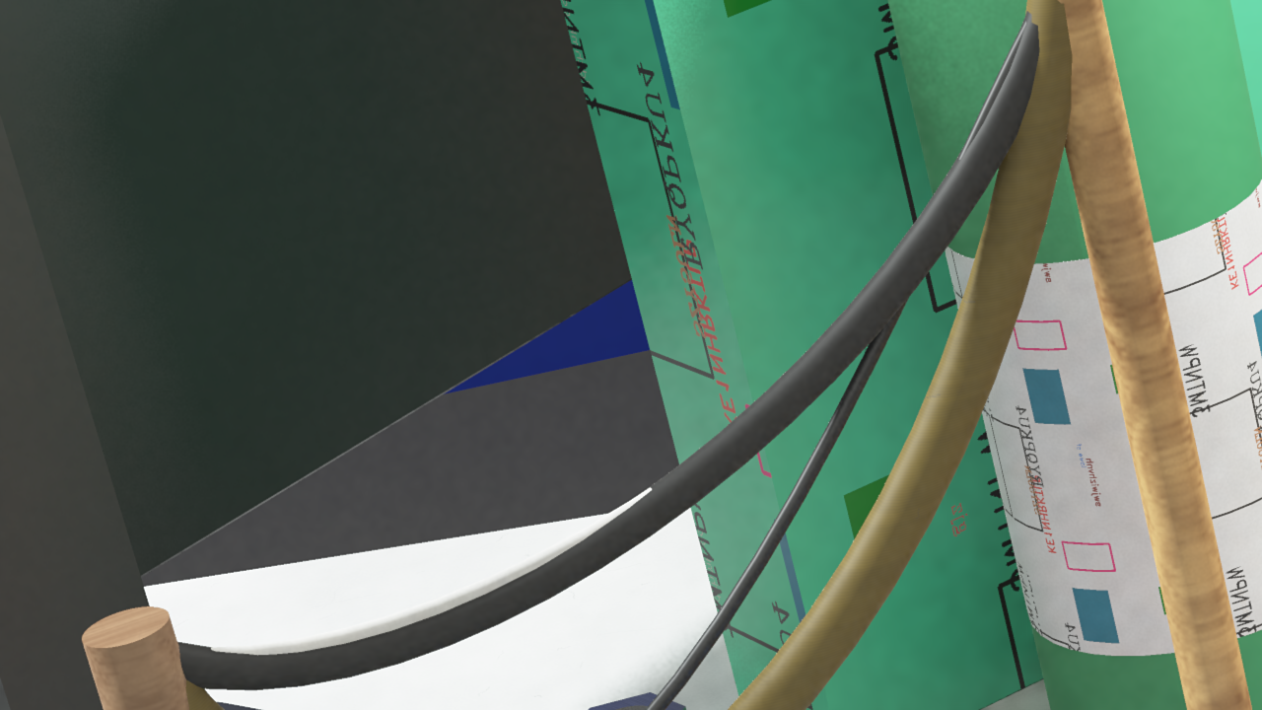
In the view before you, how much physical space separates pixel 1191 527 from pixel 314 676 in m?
0.19

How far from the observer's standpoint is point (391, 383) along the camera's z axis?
4.394ft

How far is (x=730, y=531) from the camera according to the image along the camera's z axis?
1.26 meters

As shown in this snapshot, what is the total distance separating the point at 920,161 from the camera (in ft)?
4.01

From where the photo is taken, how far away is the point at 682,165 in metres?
1.19

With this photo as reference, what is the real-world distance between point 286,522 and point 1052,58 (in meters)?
2.62

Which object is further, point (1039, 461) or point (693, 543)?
point (693, 543)

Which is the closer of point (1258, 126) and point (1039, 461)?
point (1039, 461)

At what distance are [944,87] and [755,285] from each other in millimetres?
93

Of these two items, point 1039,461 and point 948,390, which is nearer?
point 948,390

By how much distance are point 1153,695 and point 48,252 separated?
33.3cm

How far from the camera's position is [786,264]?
120.7 cm

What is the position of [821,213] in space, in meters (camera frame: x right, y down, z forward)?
(0.053, -0.039, 1.209)

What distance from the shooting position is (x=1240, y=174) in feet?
3.78

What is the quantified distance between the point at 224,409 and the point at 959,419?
42.8cm

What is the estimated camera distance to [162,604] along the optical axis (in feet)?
4.92

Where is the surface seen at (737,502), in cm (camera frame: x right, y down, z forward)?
(3.0, 4.2, 124.4)

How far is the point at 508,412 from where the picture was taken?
358.6 centimetres

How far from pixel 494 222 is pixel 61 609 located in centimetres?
21.9

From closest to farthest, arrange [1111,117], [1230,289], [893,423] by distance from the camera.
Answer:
[1111,117]
[1230,289]
[893,423]

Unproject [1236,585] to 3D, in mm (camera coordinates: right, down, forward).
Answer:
(162, 62, 1174)

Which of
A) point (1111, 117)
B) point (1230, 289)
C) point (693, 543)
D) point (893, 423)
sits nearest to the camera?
point (1111, 117)

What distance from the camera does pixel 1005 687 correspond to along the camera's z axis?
1.27 metres
